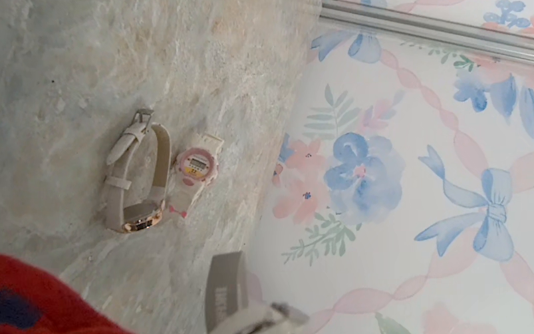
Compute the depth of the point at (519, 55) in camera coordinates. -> 726mm
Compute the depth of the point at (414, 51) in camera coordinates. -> 771mm
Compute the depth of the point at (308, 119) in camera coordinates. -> 774mm
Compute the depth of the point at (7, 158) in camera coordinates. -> 199mm
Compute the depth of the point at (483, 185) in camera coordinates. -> 709mm
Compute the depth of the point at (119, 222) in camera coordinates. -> 271mm
